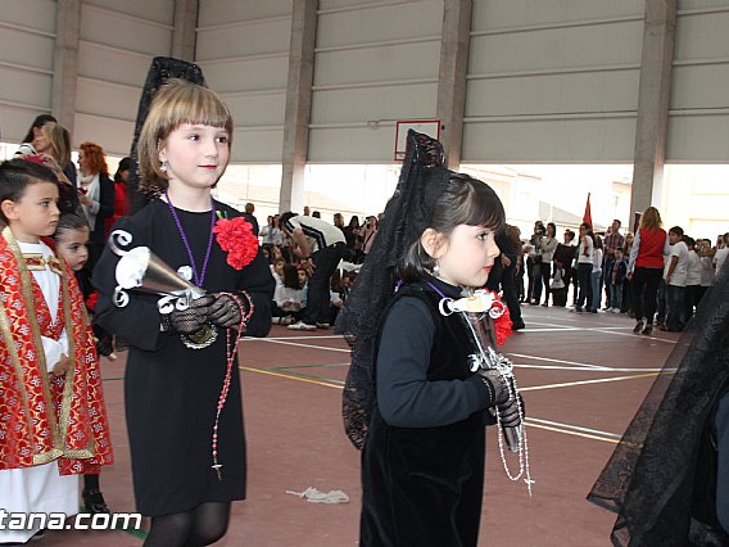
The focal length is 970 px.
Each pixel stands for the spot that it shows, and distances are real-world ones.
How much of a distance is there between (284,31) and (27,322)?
21.6 meters

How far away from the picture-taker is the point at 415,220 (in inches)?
89.4

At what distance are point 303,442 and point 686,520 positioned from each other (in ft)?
10.5

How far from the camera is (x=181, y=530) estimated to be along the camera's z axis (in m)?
2.29

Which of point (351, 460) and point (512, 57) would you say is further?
point (512, 57)

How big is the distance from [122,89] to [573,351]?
17.6 m

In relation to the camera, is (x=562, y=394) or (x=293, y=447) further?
(x=562, y=394)

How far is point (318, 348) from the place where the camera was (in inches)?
353

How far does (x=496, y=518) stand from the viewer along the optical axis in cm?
372

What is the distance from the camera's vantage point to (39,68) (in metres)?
23.0

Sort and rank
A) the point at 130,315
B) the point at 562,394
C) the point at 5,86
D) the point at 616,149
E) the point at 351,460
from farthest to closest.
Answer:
the point at 5,86
the point at 616,149
the point at 562,394
the point at 351,460
the point at 130,315

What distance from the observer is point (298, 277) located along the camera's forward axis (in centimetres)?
1120

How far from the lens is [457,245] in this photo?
2.20 metres

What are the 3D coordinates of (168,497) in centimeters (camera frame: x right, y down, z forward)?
(-46, 52, 225)

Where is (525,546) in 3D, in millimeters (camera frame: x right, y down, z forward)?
(568, 962, 3409)

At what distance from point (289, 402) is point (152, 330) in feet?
11.9

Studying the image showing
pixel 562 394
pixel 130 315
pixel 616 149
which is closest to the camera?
pixel 130 315

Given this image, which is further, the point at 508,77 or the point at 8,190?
the point at 508,77

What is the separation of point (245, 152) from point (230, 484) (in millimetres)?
22888

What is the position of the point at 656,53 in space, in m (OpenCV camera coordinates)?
(5.30, -4.00, 17.57)

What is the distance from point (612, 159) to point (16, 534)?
55.0ft

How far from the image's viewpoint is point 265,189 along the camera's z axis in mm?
32862

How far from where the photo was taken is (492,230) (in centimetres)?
222
